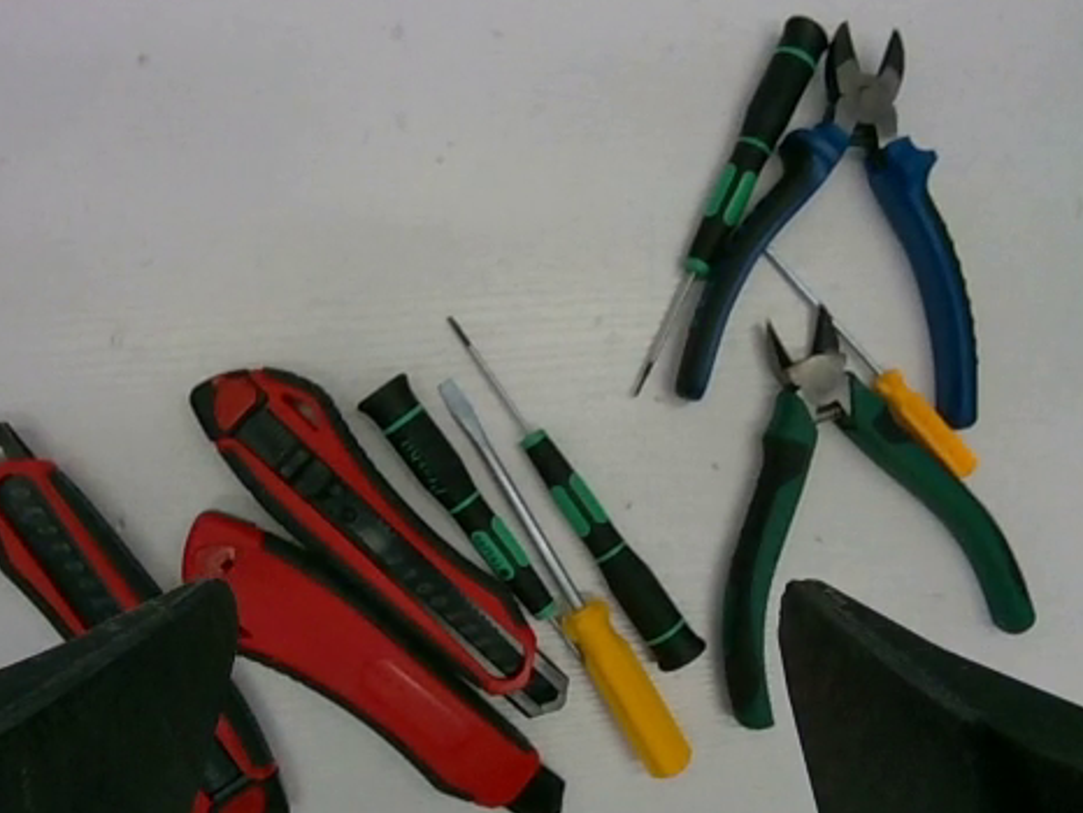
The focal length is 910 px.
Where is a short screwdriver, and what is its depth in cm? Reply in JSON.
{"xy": [800, 45], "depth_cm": 31.6}
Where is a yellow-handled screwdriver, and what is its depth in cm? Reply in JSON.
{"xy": [640, 711], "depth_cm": 31.3}
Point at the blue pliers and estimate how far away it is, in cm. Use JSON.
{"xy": [863, 101], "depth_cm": 32.0}
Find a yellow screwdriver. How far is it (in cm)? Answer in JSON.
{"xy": [909, 405], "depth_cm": 33.3}
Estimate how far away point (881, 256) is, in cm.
33.9
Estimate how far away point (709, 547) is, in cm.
33.0
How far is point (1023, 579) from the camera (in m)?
0.355
